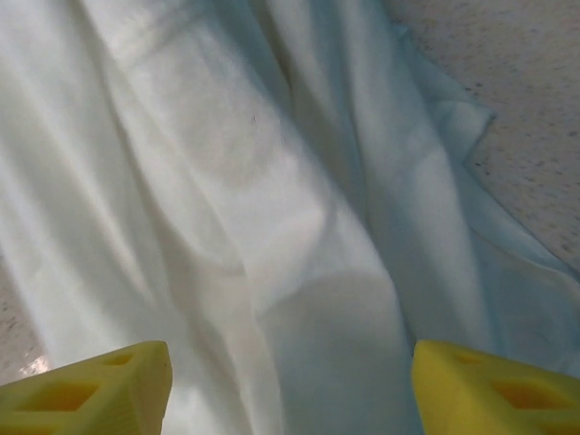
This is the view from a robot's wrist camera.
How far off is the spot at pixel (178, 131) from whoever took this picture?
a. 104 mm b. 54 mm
a
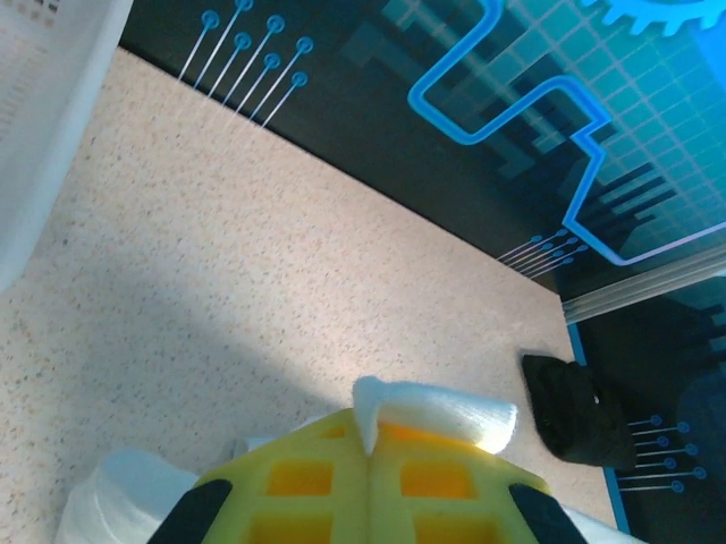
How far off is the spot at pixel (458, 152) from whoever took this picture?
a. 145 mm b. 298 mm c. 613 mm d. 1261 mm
c
